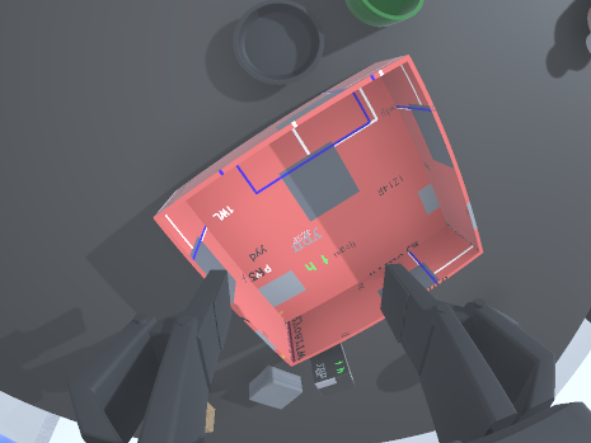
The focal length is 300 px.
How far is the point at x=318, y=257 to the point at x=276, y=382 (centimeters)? 13.3
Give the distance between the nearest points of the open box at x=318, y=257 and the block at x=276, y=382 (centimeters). 5.8
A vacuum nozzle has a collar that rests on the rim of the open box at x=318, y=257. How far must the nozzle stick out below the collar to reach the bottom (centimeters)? 4.7
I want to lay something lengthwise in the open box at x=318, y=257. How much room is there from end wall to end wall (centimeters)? 15.5
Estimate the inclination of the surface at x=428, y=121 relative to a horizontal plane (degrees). 89
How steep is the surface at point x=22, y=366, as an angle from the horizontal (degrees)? 0
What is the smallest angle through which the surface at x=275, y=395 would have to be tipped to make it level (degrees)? 0
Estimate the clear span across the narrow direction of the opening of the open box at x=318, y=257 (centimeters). 13.7
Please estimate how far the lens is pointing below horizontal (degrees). 66
